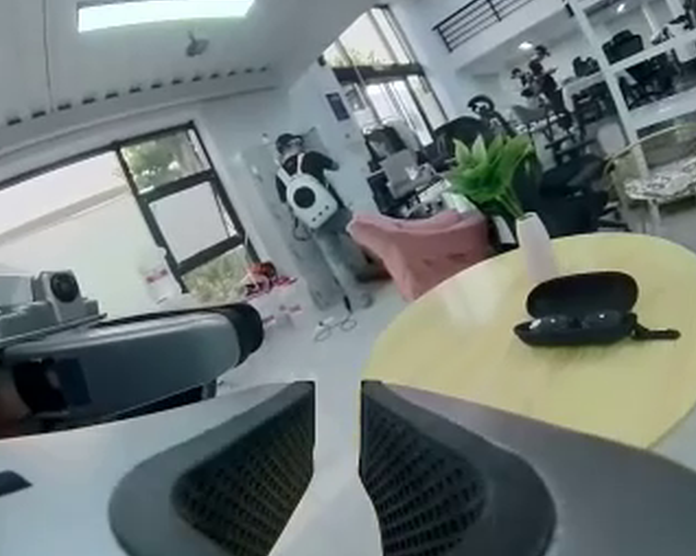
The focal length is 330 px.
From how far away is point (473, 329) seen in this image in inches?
22.79

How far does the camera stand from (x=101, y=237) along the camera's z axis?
110.54 inches

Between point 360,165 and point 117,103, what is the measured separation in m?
3.266

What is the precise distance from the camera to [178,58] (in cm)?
246.3

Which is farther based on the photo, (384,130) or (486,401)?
(384,130)

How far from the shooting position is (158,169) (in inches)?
123.52

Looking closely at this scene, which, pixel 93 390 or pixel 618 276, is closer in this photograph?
pixel 93 390

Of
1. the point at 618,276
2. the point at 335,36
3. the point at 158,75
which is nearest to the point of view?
the point at 618,276

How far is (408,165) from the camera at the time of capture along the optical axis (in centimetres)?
460.4

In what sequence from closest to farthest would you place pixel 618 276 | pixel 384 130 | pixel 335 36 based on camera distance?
pixel 618 276, pixel 335 36, pixel 384 130

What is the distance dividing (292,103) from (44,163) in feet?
9.948

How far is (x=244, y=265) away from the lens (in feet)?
12.107

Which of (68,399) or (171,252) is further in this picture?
(171,252)

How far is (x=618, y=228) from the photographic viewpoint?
5.863ft

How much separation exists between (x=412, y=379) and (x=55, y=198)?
145.44 inches

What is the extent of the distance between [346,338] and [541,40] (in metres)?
8.038

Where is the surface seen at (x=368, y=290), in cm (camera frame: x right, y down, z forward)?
(20.9, 12.4, 335.7)

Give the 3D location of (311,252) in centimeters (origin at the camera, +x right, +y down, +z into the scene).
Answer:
(-36.8, -25.2, 336.3)

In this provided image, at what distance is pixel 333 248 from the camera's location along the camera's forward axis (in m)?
2.852

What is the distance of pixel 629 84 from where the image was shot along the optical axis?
7.852 feet

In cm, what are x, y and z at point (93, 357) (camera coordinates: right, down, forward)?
(-9.6, 3.4, 10.9)

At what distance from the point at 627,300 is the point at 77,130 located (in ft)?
12.569

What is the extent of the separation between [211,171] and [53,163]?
5.540 ft
